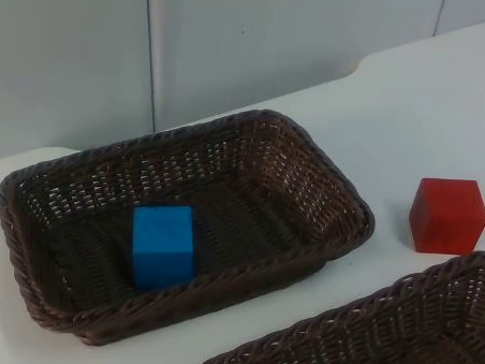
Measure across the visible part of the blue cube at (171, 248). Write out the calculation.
True size ≈ 5.1 cm
Edge pixels: (131, 248), (194, 248)
Size in pixels = 194 − 131 = 63 px
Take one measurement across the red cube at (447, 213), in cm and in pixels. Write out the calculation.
True size ≈ 6.7 cm
Edge pixels: (446, 253), (449, 179)
Size in pixels = √((449 − 446)² + (253 − 179)²) = 74 px
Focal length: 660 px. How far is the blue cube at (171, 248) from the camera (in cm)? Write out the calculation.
Distance from the camera = focal length × true size / size in pixels = 660 × 5.1 / 63 = 53.4 cm
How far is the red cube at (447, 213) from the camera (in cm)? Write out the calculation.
Distance from the camera = focal length × true size / size in pixels = 660 × 6.7 / 74 = 59.8 cm
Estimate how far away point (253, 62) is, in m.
0.78
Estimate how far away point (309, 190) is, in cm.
60.6
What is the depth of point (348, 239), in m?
0.53
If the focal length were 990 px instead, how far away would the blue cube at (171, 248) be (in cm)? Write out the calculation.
Distance from the camera = focal length × true size / size in pixels = 990 × 5.1 / 63 = 80.1 cm
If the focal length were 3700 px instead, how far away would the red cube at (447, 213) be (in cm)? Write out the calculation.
Distance from the camera = focal length × true size / size in pixels = 3700 × 6.7 / 74 = 335.0 cm
